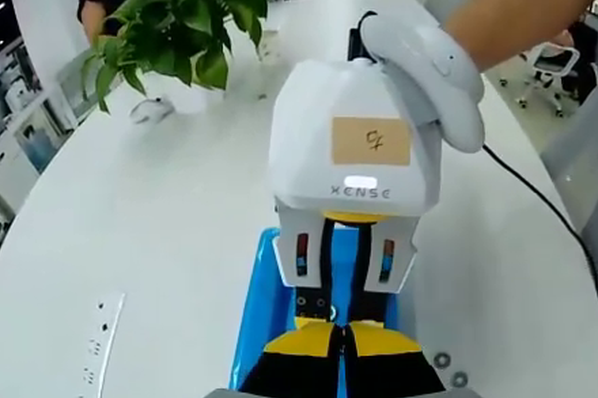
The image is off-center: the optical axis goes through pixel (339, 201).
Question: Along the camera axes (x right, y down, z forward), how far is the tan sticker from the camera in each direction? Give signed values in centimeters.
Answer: 0.8, -1.7, 9.2

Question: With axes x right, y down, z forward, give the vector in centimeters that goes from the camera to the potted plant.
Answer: -26.0, -24.9, 34.3

